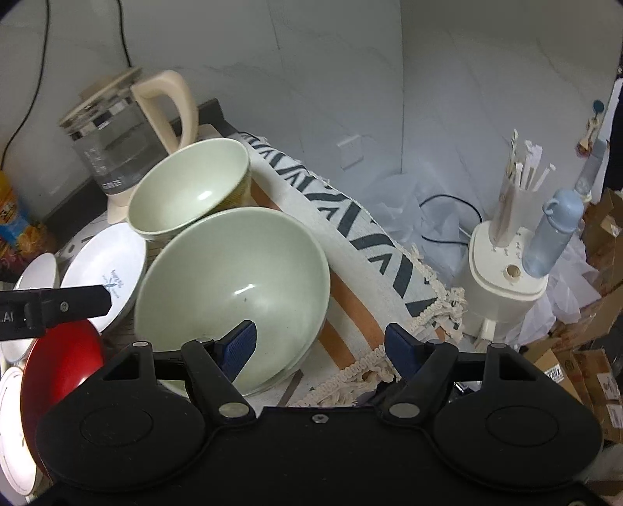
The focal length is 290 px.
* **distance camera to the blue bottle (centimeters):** 39.9
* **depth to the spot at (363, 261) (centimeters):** 27.3
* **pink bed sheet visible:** no
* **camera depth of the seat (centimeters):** not found
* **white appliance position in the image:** (502, 280)
